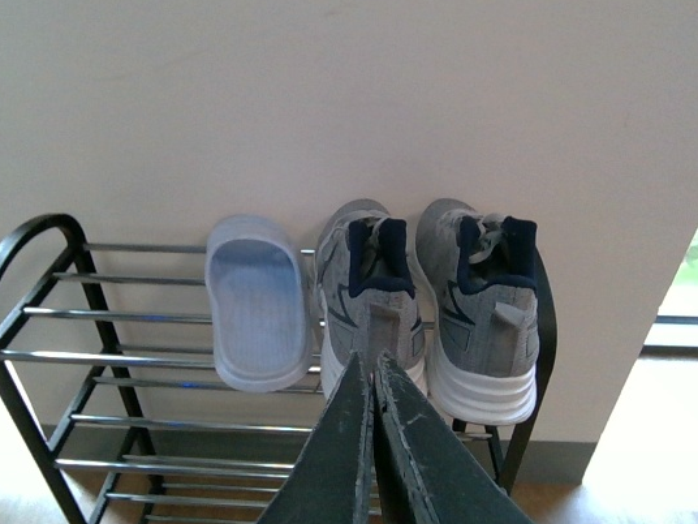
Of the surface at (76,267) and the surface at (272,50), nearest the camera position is the surface at (272,50).
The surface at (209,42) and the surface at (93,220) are 9.8 inches apart.
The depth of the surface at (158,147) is 20.8 inches.
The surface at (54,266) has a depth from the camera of 20.5 inches.
